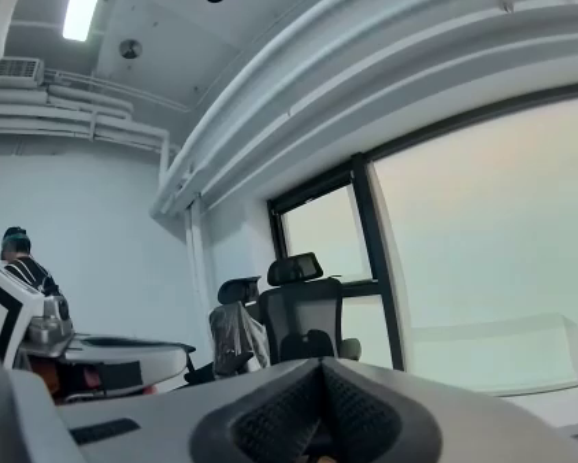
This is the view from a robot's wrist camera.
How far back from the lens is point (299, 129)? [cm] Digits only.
138.7
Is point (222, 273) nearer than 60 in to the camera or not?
no
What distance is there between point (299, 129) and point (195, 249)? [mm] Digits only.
1499
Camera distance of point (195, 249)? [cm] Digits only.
204.7
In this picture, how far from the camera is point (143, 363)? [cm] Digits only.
13.4
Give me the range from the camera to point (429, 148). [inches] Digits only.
42.7
